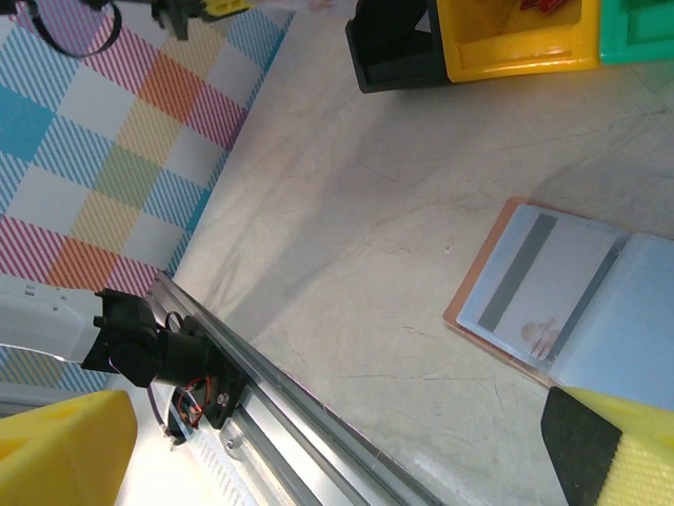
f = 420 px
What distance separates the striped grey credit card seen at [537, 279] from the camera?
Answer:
Relative to the camera, the striped grey credit card seen at [537, 279] sits at a depth of 262 mm.
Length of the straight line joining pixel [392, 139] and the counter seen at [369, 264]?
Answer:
The Euclidean distance from pixel [392, 139] to the counter seen at [369, 264] measures 138 mm.
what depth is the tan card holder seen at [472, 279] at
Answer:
Looking through the camera, the tan card holder seen at [472, 279] is about 300 mm away.
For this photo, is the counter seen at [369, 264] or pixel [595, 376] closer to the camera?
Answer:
Comparing the counter seen at [369, 264] and pixel [595, 376], the smaller distance from the camera belongs to pixel [595, 376].
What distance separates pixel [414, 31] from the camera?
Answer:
From where the picture was taken, pixel [414, 31] is about 461 mm away.
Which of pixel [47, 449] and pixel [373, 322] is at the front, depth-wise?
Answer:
Between pixel [47, 449] and pixel [373, 322], the lens is nearest to pixel [47, 449].
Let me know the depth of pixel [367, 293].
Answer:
The z-distance from the camera to pixel [367, 293] is 378 mm.
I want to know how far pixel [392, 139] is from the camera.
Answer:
In camera coordinates, pixel [392, 139] has a depth of 432 mm.
